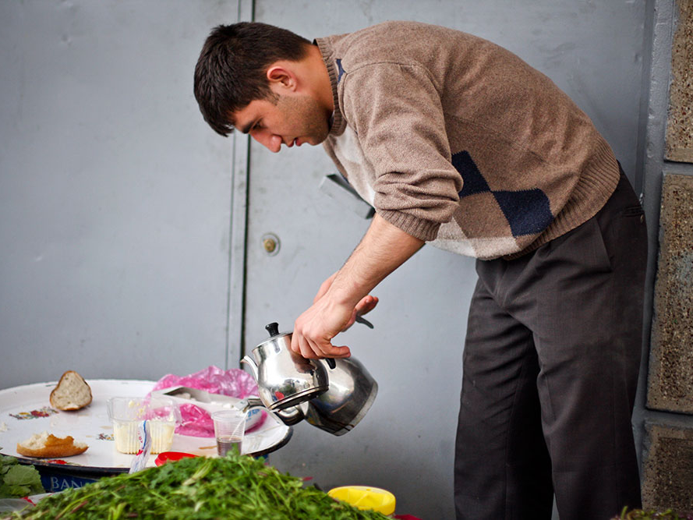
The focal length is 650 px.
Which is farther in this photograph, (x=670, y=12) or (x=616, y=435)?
(x=670, y=12)

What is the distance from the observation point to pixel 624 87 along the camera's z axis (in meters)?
2.13

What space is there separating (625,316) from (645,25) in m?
1.07

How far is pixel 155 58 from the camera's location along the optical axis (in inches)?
99.7

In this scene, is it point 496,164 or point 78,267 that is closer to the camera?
point 496,164

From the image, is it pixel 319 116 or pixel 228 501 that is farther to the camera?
pixel 319 116

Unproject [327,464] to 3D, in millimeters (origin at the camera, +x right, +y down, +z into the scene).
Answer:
(-73, 799, 2553)

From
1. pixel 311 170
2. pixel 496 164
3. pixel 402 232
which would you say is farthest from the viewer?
pixel 311 170

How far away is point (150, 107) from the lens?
2.55m

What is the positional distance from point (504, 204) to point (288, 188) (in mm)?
1057

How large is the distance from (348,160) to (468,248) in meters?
0.44

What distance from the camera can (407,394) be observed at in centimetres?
246

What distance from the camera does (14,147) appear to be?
8.46ft

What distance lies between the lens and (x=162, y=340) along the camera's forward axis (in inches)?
103

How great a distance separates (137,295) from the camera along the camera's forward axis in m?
2.62

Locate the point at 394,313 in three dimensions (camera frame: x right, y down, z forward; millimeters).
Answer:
(181, 202, 2448)

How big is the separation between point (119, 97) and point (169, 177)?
0.36m

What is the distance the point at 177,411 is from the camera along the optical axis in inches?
73.6

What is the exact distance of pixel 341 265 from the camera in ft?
8.15

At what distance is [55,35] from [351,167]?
143 cm

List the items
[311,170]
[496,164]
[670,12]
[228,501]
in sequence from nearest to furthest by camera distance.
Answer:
1. [228,501]
2. [496,164]
3. [670,12]
4. [311,170]

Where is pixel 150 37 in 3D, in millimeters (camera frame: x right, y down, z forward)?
(-755, -858, 2525)

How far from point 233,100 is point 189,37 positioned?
1024 mm
